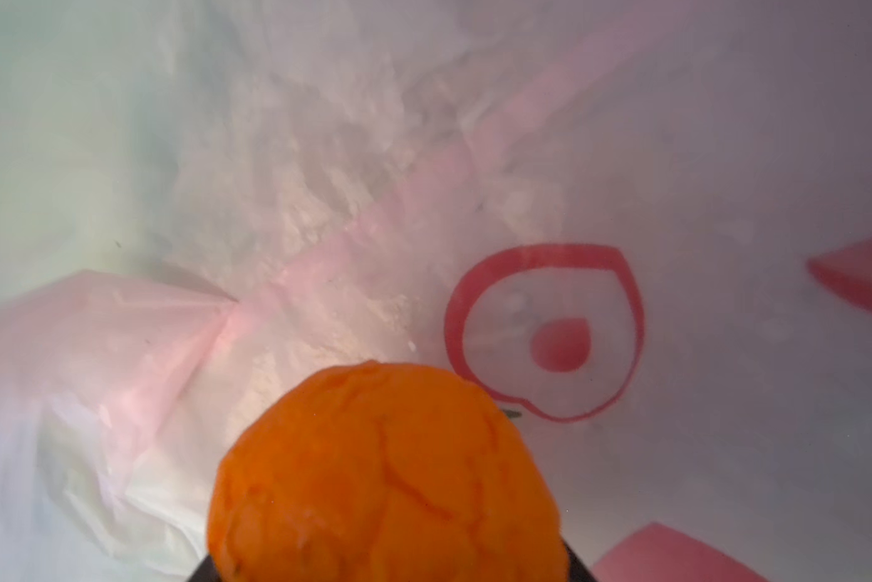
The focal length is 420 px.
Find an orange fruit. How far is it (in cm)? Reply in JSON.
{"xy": [383, 530], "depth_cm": 6.2}
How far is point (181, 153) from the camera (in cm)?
14.3
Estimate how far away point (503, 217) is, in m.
0.111
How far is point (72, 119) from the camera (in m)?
0.157
